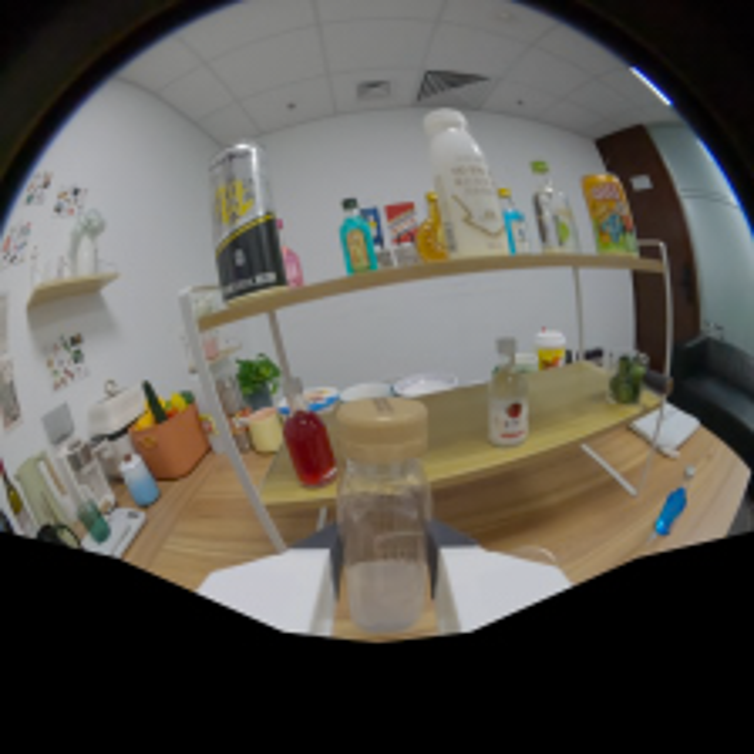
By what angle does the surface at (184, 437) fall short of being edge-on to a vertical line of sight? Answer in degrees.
9°.
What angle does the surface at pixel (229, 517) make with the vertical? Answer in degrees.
90°.
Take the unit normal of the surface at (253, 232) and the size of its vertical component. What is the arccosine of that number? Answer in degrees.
89°.
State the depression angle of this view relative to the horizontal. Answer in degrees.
17°.
